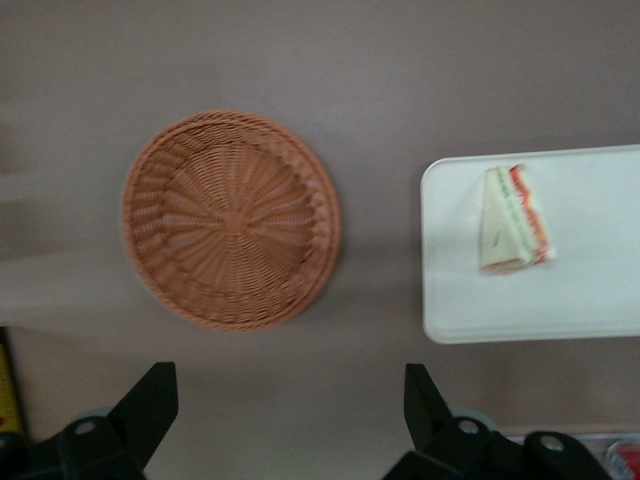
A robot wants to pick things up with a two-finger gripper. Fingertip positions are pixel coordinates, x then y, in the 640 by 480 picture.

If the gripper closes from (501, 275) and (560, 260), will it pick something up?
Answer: No

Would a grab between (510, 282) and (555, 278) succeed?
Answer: No

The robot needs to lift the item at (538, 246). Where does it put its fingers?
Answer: [[504, 243], [554, 232]]

